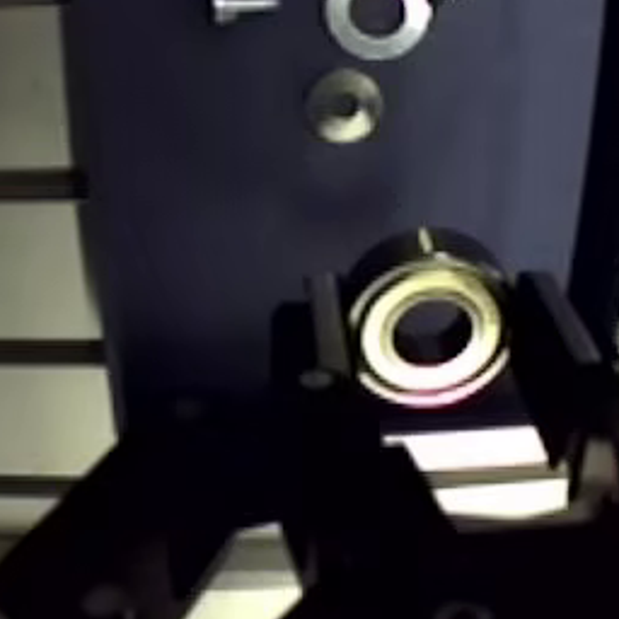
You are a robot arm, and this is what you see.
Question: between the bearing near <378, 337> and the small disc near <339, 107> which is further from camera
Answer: small disc

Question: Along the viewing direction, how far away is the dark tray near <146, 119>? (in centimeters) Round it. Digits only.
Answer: 21

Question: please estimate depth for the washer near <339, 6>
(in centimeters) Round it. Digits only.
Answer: 20

